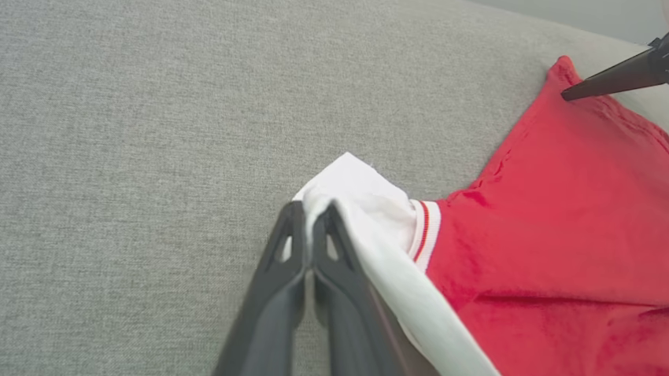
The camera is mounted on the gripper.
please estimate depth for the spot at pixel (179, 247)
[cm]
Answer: 17.7
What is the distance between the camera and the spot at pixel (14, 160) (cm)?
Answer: 17.0
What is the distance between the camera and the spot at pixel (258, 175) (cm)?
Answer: 21.0
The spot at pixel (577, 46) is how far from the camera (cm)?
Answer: 45.1
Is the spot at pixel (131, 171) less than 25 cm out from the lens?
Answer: yes
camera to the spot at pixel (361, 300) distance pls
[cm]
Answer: 7.3
